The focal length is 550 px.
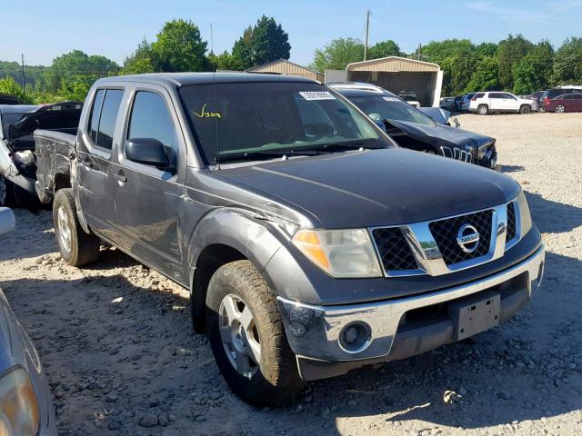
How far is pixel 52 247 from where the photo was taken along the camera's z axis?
6.68 metres

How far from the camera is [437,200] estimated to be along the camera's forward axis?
2.85 m

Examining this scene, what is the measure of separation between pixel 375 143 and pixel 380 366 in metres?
1.69

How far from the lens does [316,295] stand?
2555 mm

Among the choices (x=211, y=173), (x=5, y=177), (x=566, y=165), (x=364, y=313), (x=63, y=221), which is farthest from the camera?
(x=566, y=165)

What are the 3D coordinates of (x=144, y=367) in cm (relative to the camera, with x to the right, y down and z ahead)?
(-99, 101, 373)

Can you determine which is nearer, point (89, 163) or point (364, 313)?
point (364, 313)

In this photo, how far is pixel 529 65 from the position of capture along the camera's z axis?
6625 centimetres

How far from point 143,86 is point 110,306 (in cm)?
192

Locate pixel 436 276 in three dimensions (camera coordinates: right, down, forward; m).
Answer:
(0.71, 0.29, 2.71)

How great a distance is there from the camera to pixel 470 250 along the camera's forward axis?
2.84 m

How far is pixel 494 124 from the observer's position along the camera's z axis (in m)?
27.3

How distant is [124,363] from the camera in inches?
149

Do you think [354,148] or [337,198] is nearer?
[337,198]

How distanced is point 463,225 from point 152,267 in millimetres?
2381

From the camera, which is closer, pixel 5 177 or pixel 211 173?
pixel 211 173

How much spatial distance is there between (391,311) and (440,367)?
1182 millimetres

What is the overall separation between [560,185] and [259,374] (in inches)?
328

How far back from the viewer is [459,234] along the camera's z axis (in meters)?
2.81

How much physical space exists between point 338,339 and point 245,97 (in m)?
2.08

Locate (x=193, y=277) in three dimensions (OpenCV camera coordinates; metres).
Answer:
(-0.60, 0.37, 3.43)

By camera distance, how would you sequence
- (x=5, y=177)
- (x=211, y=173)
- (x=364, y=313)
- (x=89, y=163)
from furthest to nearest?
(x=5, y=177), (x=89, y=163), (x=211, y=173), (x=364, y=313)

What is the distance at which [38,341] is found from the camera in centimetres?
416
